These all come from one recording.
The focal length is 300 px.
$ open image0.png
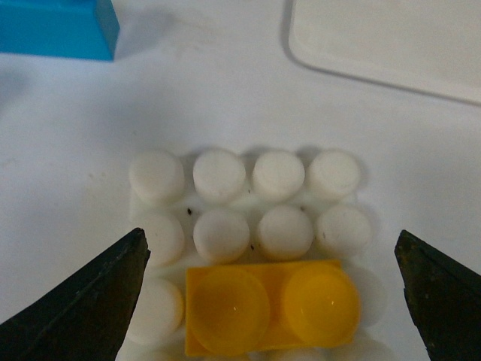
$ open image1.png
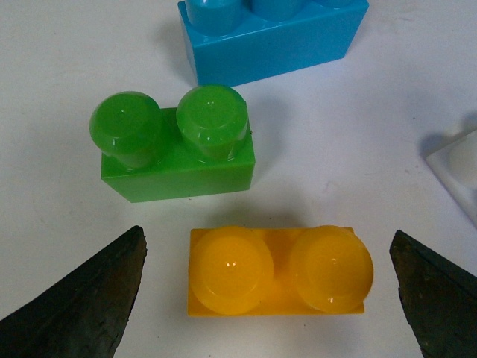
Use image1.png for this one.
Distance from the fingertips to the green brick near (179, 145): 5.1 centimeters.
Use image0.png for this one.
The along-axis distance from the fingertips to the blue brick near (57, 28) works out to 11.6 centimeters.
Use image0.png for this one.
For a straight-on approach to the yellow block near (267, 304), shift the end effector 0.1 centimeters left and 1.6 centimeters down.
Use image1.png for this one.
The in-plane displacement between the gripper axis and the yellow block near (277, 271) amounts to 0.3 centimeters right and 0.9 centimeters down.
